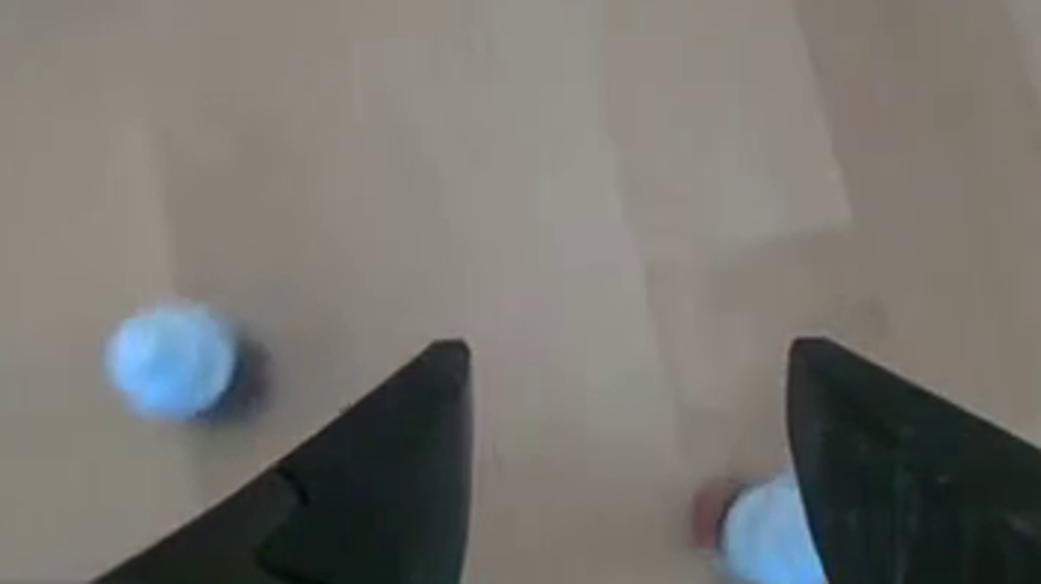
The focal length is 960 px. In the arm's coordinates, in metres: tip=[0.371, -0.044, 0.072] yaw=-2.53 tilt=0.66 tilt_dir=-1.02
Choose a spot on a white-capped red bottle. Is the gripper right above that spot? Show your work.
White-capped red bottle: pixel (771, 541)
Spot straight below the gripper: (569, 451)
Gap right in the image ≈ 0.029 m
Gap up in the image ≈ -0.016 m
Image right, in the arm's axes = (cos(yaw), sin(yaw)) = (cos(-2.53), sin(-2.53)) = (-0.819, -0.574)
Image up, in the arm's axes = (-sin(yaw), cos(yaw)) = (0.574, -0.819)
Move = gap right × image right + gap up × image up = 0.029 × (-0.819, -0.574) + (-0.016) × (0.574, -0.819) = (-0.033, -0.004) m
New position = tip + move = (0.371, -0.044) + (-0.033, -0.004) = (0.338, -0.048) m
Length of the move = √((-0.033)² + (-0.004)²) = 0.033 m
Lined up (within 0.02 m)? 0.033 ≥ 0.02, so no
